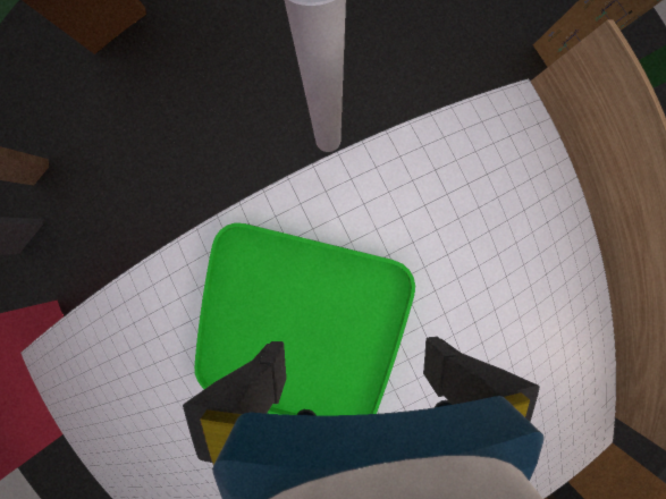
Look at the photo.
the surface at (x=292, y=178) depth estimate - 313 millimetres
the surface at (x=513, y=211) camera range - 310 millimetres
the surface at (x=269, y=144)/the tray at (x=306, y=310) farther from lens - the surface at (x=269, y=144)
